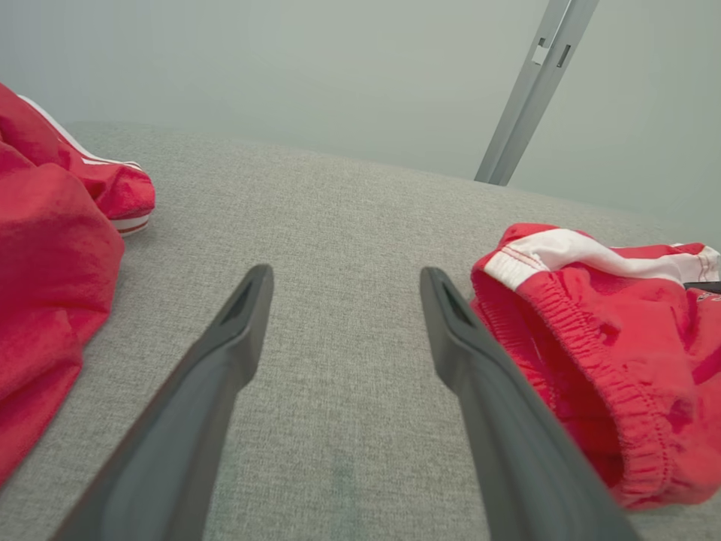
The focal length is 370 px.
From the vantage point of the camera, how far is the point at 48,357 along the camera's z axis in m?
0.137

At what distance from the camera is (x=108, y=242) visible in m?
0.167

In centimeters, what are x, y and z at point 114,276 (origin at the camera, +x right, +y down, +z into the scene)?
(-12.4, 0.3, 17.4)

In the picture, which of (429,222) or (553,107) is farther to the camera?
(553,107)

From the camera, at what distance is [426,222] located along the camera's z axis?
1.009 ft

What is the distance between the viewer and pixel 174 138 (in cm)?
35.7

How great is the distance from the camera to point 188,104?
0.632 m

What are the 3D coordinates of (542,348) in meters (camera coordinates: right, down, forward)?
(0.090, 0.039, 0.190)

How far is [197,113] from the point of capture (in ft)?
2.108

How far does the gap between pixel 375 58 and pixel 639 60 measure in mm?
433

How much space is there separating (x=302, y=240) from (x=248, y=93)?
496 millimetres

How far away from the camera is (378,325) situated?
0.212 m

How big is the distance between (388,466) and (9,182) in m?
0.199

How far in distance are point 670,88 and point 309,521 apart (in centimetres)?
84.2

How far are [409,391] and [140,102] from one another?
717 mm

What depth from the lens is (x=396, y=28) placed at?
1.864 ft

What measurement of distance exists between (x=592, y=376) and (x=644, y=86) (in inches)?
28.24

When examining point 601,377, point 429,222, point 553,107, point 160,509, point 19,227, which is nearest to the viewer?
point 160,509

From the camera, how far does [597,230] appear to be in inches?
14.85

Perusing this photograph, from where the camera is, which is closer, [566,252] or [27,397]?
[27,397]

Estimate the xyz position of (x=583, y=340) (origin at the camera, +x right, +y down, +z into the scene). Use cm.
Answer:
(9.1, 2.9, 15.7)

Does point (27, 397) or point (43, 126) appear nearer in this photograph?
point (27, 397)

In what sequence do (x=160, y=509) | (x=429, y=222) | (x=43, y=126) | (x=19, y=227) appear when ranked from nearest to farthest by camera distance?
1. (x=160, y=509)
2. (x=19, y=227)
3. (x=43, y=126)
4. (x=429, y=222)
